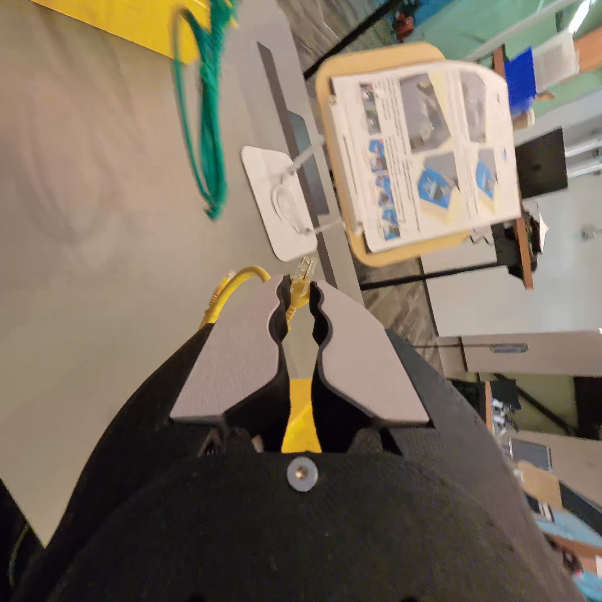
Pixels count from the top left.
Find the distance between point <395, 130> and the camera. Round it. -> roughly 42 cm
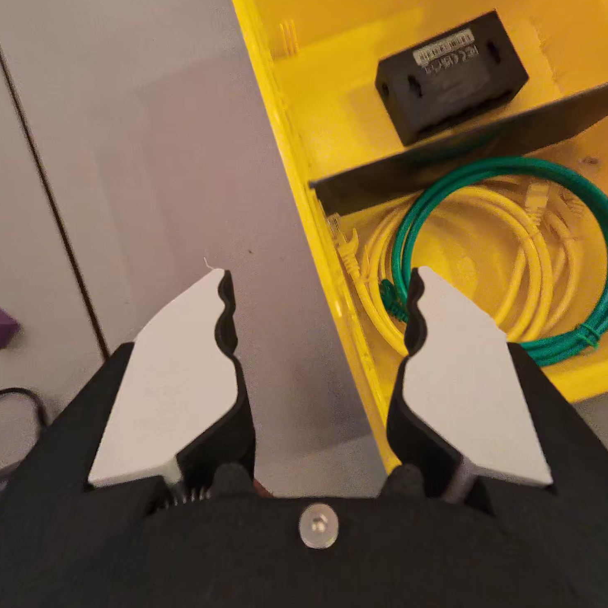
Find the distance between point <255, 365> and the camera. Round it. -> roughly 24 cm
